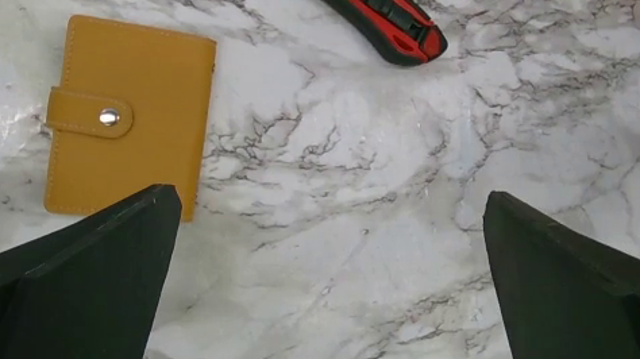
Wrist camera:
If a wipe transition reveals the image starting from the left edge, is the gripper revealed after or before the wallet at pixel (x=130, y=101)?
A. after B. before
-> A.
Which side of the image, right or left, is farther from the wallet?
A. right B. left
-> A.
